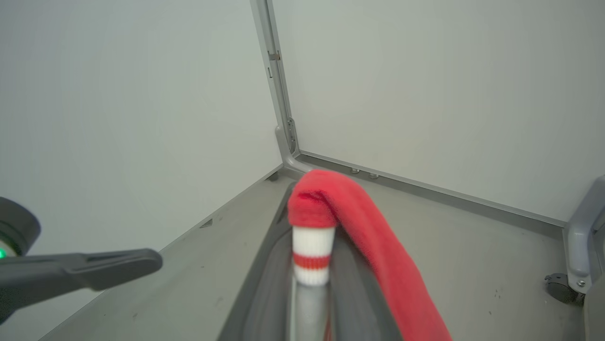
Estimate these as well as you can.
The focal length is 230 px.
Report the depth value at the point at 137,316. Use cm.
The camera is separated from the point at 137,316 by 62.4 cm.
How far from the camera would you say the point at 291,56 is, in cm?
The camera is separated from the point at 291,56 by 86.2 cm.
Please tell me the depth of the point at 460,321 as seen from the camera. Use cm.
The distance from the camera to the point at 460,321 is 50.2 cm.
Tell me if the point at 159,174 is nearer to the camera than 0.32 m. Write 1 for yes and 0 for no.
0
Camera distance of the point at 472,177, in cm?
The point at 472,177 has a depth from the camera of 67.6 cm.
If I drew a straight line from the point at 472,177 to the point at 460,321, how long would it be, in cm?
Measured in 3D, the distance from the point at 472,177 to the point at 460,321 is 39.1 cm.
